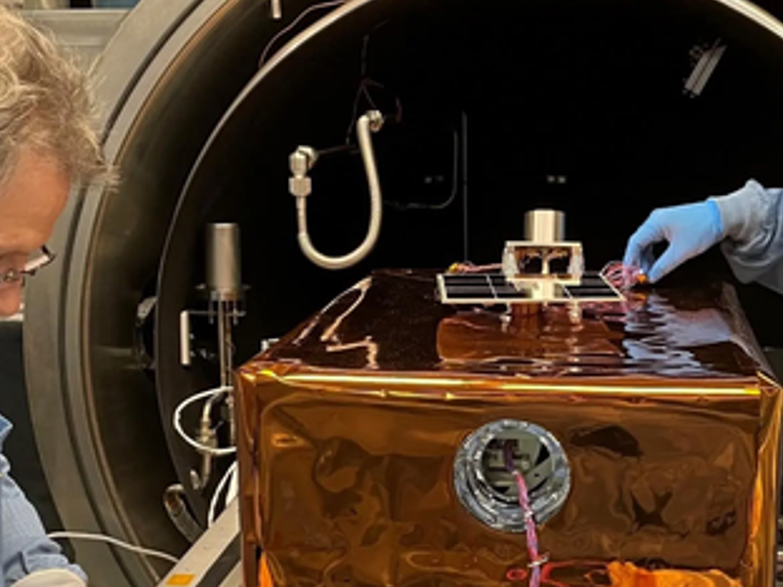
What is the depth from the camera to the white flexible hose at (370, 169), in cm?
158.4
